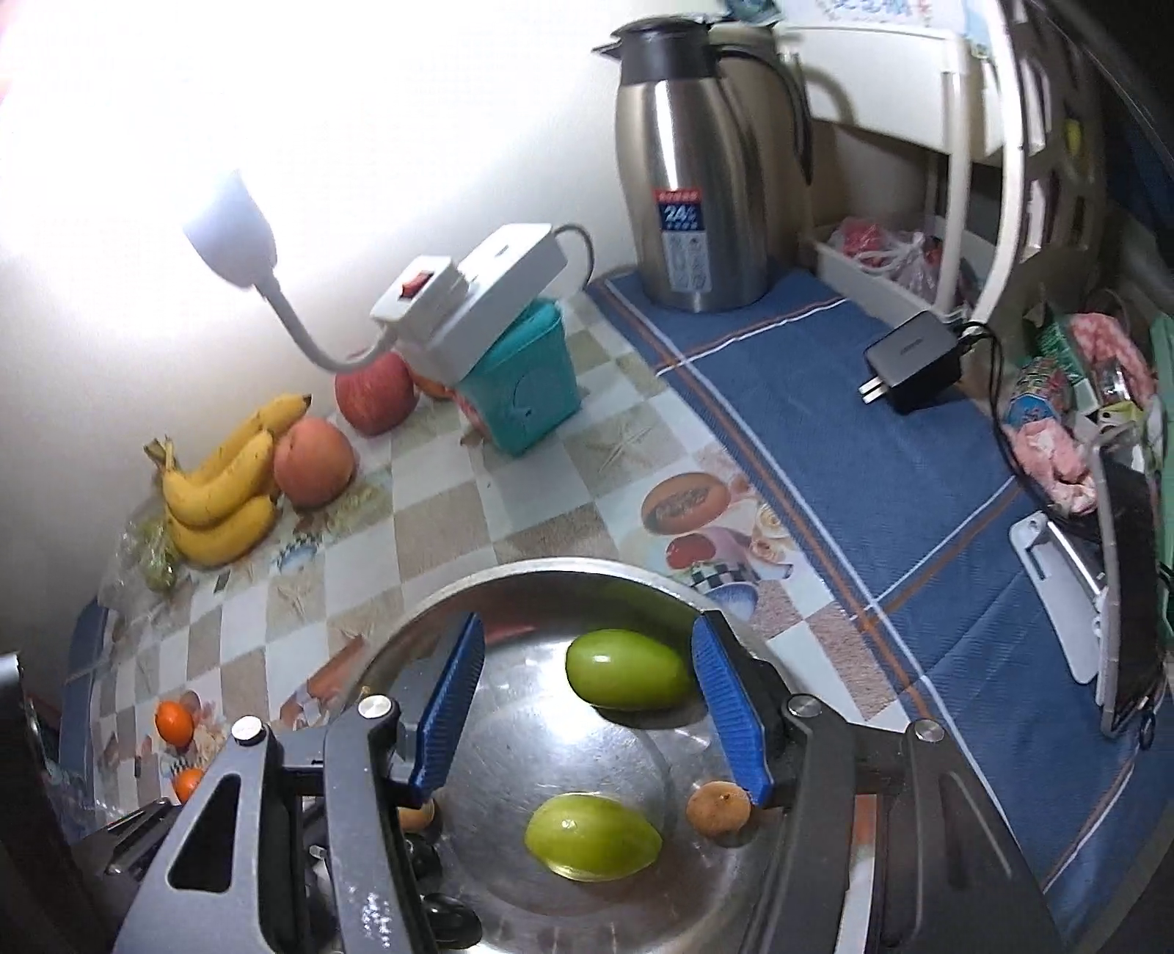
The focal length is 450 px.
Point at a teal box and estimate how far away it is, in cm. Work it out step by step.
Location: (525, 388)
Edges: (480, 415), (567, 346)
Size in the image = sqrt((567 - 480)^2 + (415 - 346)^2) = 111 px
True size ≈ 7.2 cm
Distance = focal length * true size / size in the image = 450 * 7.2 / 111 = 29.2 cm
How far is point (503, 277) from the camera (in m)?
0.23
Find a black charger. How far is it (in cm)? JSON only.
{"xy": [914, 360], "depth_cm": 22.5}
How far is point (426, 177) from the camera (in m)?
0.31
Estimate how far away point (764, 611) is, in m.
0.20
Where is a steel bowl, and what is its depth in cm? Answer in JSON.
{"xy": [551, 569], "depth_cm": 21.2}
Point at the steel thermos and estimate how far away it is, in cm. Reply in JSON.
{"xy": [694, 183], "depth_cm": 27.6}
